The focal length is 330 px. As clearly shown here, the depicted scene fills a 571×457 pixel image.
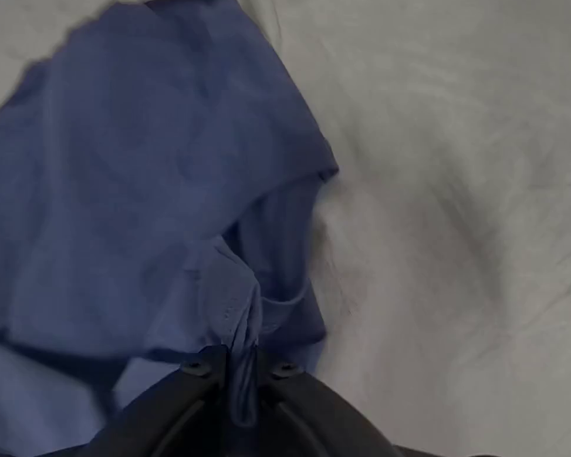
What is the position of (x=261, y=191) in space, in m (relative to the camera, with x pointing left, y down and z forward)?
(0.012, -0.018, 0.161)

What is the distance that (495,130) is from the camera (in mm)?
162

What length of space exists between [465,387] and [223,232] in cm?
13.7

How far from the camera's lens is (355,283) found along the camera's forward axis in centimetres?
15.5

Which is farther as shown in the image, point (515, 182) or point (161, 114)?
point (161, 114)

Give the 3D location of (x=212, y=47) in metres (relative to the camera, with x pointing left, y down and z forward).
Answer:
(0.047, -0.123, 0.201)

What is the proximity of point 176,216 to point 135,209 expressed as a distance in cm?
3.0

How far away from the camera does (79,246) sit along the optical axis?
0.590ft

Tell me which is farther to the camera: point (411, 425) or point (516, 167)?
point (516, 167)

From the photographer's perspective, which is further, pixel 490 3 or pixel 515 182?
pixel 490 3

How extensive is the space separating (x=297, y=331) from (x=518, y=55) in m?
0.22

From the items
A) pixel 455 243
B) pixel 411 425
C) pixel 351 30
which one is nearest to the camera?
pixel 411 425

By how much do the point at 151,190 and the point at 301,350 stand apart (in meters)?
0.12

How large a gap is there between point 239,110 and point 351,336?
5.29 inches

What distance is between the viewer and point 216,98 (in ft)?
0.62

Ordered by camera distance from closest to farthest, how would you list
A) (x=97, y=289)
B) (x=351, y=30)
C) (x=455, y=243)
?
(x=455, y=243) → (x=97, y=289) → (x=351, y=30)

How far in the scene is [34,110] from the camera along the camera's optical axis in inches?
9.44

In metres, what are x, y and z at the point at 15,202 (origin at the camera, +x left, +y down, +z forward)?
(0.222, -0.018, 0.215)

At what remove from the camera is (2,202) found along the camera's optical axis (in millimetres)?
217

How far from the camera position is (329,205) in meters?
0.17

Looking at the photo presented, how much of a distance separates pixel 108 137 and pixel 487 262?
0.763ft

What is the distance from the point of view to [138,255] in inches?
6.81

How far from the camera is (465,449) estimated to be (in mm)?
120
